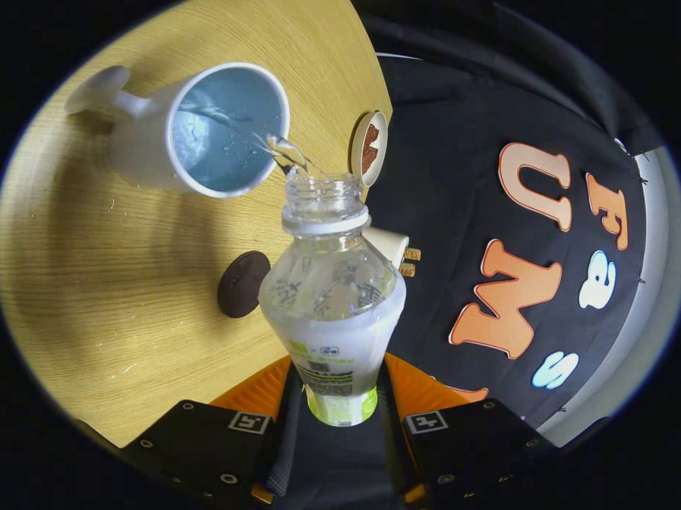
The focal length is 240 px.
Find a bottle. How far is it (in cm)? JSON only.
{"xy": [332, 287], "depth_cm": 8.3}
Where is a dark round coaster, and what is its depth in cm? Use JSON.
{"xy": [238, 287], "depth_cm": 30.1}
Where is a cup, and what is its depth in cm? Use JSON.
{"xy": [186, 146], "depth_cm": 14.2}
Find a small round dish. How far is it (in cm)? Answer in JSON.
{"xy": [375, 139], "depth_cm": 52.3}
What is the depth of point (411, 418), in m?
0.065
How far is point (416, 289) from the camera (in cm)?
65.0
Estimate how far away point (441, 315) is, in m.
0.623
